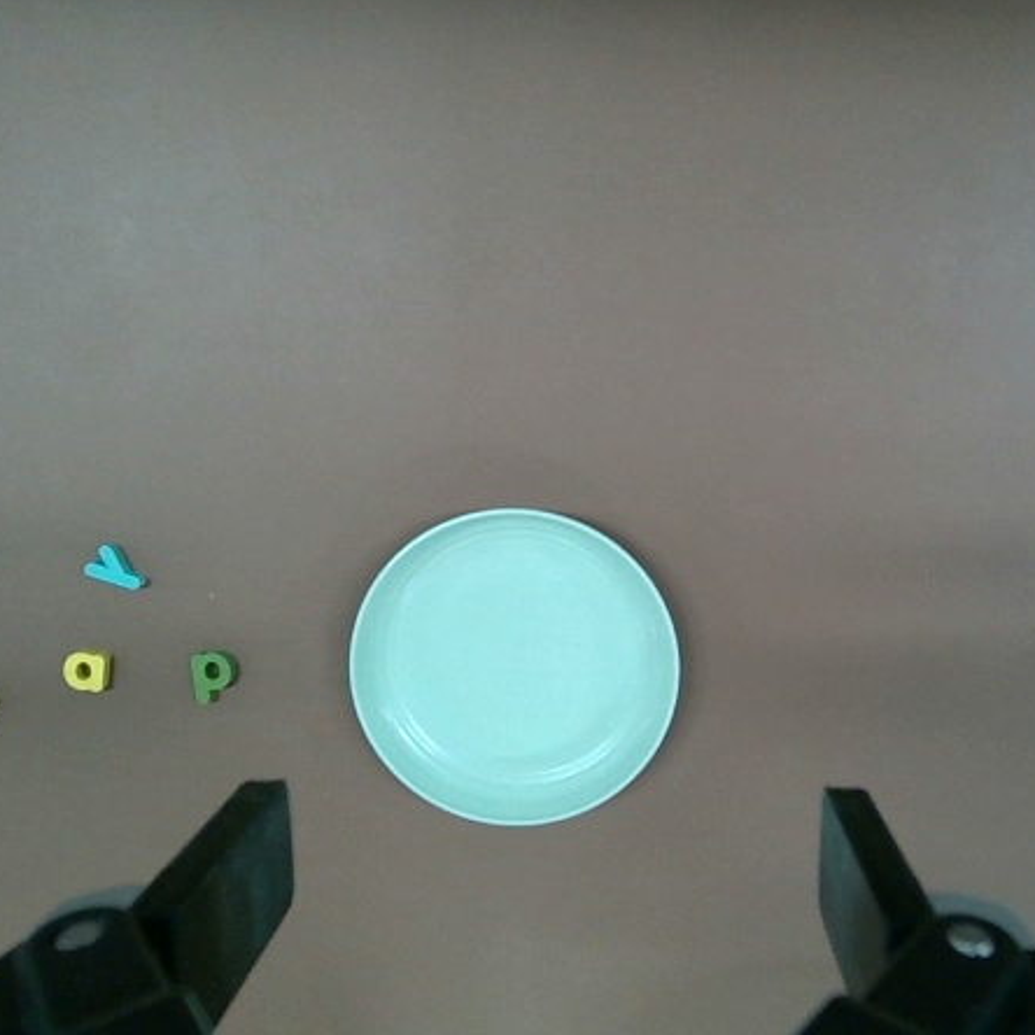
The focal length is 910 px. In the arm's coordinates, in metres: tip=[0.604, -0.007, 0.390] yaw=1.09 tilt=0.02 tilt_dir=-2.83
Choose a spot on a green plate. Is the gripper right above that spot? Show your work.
Green plate: pixel (518, 663)
Spot straight below the gripper: (607, 509)
Offset right in the image ≈ -0.056 m
Offset up in the image ≈ -0.096 m
Image right, in the arm's axes = (cos(yaw), sin(yaw)) = (cos(1.09), sin(1.09)) = (0.462, 0.887)
Image up, in the arm's axes = (-sin(yaw), cos(yaw)) = (-0.887, 0.462)
Move = offset right * image right + offset up * image up = -0.056 * (0.462, 0.887) + (-0.096) * (-0.887, 0.462) = (0.059, -0.094) m
New position = tip + move = (0.604, -0.007) + (0.059, -0.094) = (0.663, -0.101) m
Length of the move = sqrt(0.059^2 + (-0.094)^2) = 0.111 m
Lined up (within 0.02 m)? 0.111 >= 0.02, so no
